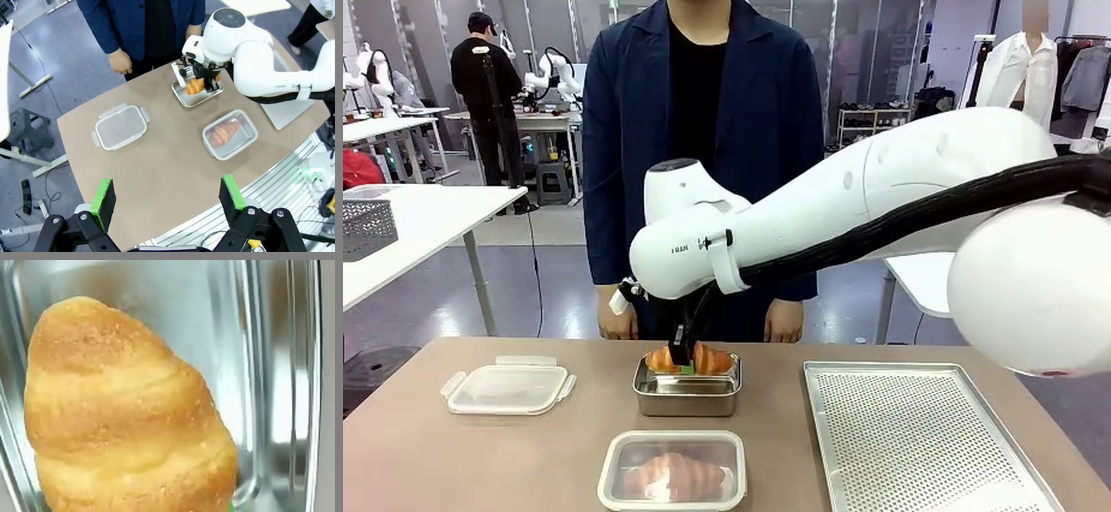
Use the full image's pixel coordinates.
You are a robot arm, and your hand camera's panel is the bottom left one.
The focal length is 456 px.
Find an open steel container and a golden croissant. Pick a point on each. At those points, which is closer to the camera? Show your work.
Open steel container: at (271, 384), depth ≈ 20.7 cm
Golden croissant: at (126, 464), depth ≈ 9.9 cm
Depths: 9.9 < 20.7
Closer: golden croissant
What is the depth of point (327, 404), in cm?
24.1
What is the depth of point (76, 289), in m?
0.199
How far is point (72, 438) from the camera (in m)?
0.099
